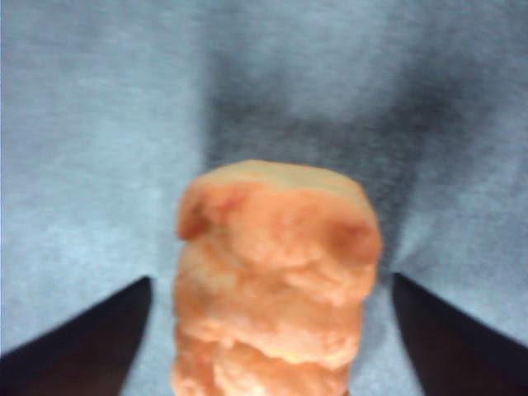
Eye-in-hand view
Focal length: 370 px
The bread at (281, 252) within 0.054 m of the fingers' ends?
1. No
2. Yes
2.
